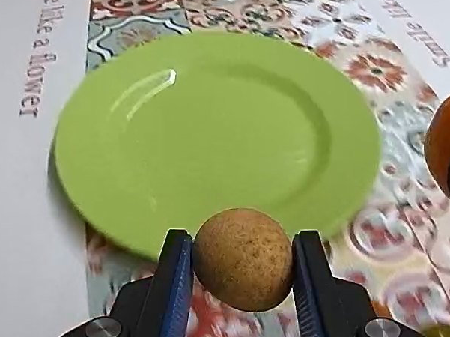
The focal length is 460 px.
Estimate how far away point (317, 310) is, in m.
0.09
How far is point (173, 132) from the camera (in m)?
0.33
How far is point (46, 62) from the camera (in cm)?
39.3
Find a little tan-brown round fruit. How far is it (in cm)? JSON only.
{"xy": [240, 248], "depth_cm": 11.0}
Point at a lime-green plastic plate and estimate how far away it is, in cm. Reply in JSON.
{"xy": [182, 129], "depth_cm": 32.7}
